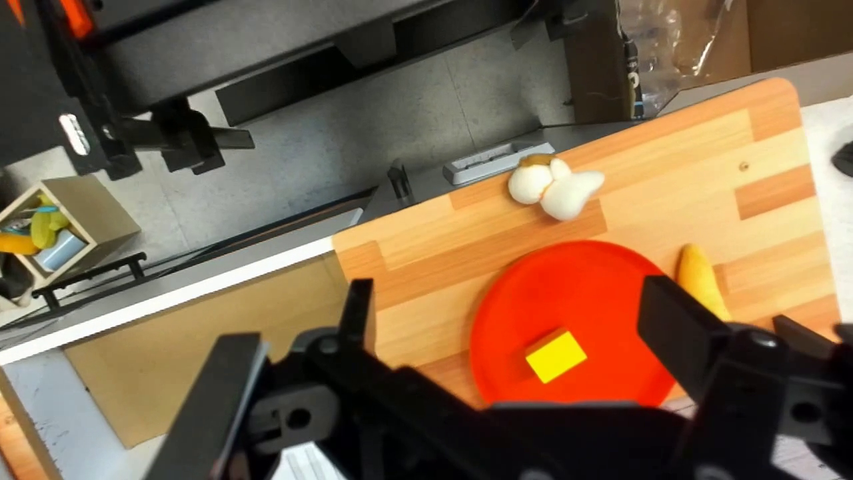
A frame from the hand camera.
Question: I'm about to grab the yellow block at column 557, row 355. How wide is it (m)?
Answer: 0.030 m

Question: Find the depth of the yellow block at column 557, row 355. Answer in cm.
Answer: 42.1 cm

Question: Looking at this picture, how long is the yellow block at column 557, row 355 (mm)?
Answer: 46 mm

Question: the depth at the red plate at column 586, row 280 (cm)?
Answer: 43.2 cm

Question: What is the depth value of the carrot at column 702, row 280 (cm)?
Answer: 41.8 cm

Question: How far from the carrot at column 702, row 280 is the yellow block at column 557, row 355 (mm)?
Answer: 139 mm

